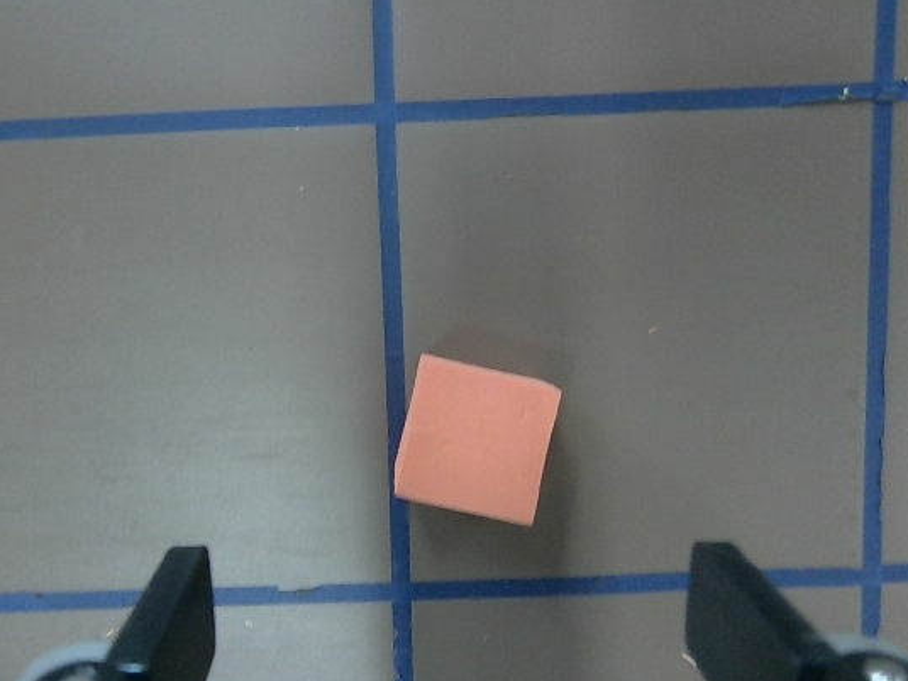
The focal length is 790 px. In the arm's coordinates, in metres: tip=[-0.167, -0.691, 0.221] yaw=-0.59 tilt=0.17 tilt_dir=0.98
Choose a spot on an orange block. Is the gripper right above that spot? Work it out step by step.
Orange block: pixel (481, 424)
Spot straight below the gripper: (428, 443)
Offset right in the picture ≈ 0.022 m
Offset up in the picture ≈ 0.008 m
Picture right, in the arm's axes = (cos(yaw), sin(yaw)) = (cos(-0.59), sin(-0.59)) = (0.831, -0.556)
Picture up, in the arm's axes = (-sin(yaw), cos(yaw)) = (0.556, 0.831)
Move = offset right × picture right + offset up × picture up = 0.022 × (0.831, -0.556) + 0.008 × (0.556, 0.831) = (0.023, -0.006) m
Target = tip + move = (-0.167, -0.691) + (0.023, -0.006) = (-0.144, -0.697) m
Length of the move = √(0.023² + (-0.006)²) = 0.024 m
Lined up (within 0.02 m)? 0.024 ≥ 0.02, so no
